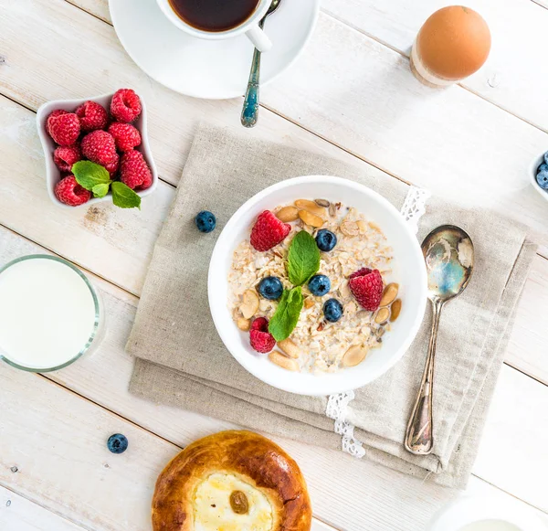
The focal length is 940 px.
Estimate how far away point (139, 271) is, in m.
0.66
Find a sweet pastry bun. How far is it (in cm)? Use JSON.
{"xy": [231, 487], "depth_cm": 65.1}
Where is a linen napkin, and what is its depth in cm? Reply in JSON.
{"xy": [362, 411], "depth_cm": 64.5}
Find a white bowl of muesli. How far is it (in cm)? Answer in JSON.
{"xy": [318, 285], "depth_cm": 60.5}
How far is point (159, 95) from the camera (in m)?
0.66
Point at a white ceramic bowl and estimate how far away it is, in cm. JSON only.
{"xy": [402, 272], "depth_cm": 61.9}
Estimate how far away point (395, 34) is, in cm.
65.9
